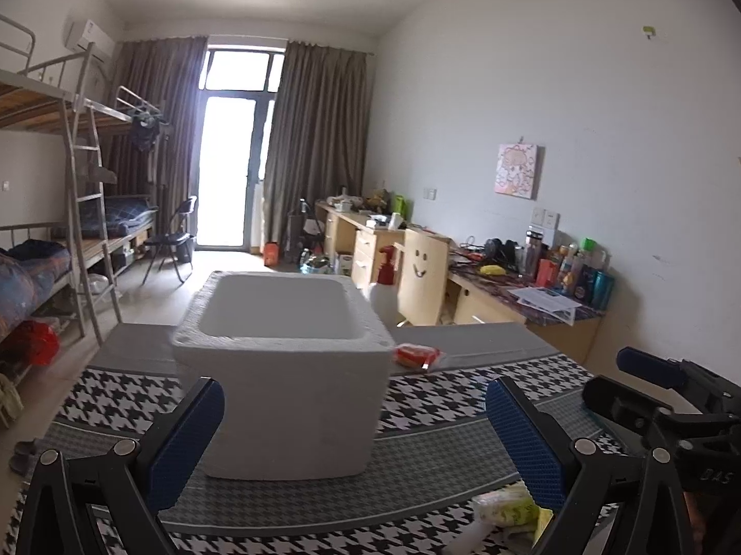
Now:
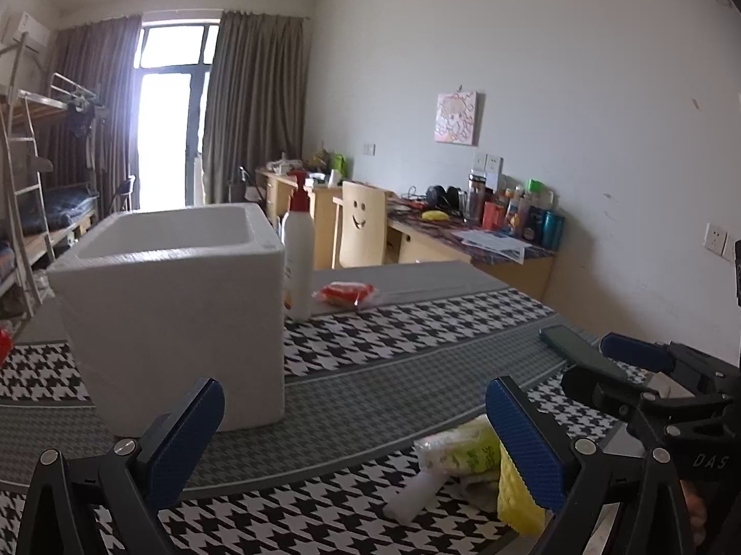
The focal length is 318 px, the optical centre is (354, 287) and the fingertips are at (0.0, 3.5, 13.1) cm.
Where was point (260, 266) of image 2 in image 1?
[374, 360]
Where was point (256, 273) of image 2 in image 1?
[370, 365]
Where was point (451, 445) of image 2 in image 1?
[502, 502]
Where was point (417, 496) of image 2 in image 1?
[469, 540]
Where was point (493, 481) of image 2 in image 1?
[530, 532]
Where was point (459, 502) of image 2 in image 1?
[500, 547]
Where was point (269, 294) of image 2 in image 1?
[378, 380]
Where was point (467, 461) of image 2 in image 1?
[512, 515]
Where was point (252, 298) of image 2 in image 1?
[363, 382]
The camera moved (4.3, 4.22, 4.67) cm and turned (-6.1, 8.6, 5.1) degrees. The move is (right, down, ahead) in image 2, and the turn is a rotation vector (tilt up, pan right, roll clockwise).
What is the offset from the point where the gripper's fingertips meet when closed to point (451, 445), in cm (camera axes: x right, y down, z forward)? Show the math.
In image 1: (502, 502)
Lens distortion: too large to triangulate
Depth by eye ≈ 20.7 cm
Right of the camera ≈ 7.2 cm
Down from the camera ≈ 11.7 cm
Offset = (right, down, depth) - fingertips = (7.2, 11.7, 20.7) - (0.0, 3.5, 13.1) = (7.2, 8.2, 7.6) cm
Would the fingertips close on that exact spot? no
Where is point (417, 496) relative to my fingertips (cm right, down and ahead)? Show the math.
In image 1: (469, 540)
Lens distortion: too large to triangulate
Depth by eye ≈ 19.1 cm
Right of the camera ≈ 4.6 cm
Down from the camera ≈ 15.1 cm
Offset = (right, down, depth) - fingertips = (4.6, 15.1, 19.1) - (0.0, 3.5, 13.1) = (4.6, 11.6, 6.0) cm
Would the fingertips close on that exact spot? no
